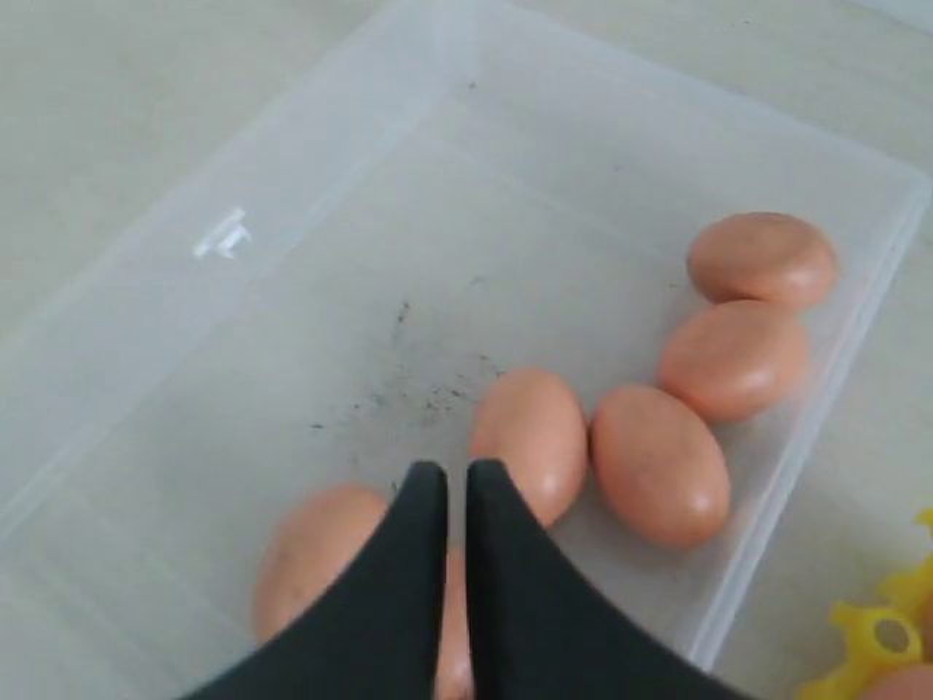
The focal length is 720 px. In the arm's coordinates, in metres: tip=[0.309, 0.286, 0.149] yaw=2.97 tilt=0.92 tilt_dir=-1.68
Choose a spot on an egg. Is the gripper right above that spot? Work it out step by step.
Egg: at (532, 435)
Where the gripper would land: (482, 649)
Offset right in the image ≈ 0.018 m
Offset up in the image ≈ 0.060 m
Image right, in the arm's axes = (cos(yaw), sin(yaw)) = (cos(2.97), sin(2.97)) = (-0.985, 0.171)
Image up, in the arm's axes = (-sin(yaw), cos(yaw)) = (-0.171, -0.985)
Move = offset right · image right + offset up · image up = 0.018 · (-0.985, 0.171) + 0.060 · (-0.171, -0.985) = (-0.028, -0.056) m
Target = tip + move = (0.309, 0.286) + (-0.028, -0.056) = (0.281, 0.230) m
Length of the move = √((-0.028)² + (-0.056)²) = 0.063 m
Lined up (within 0.02 m)? 0.063 ≥ 0.02, so no
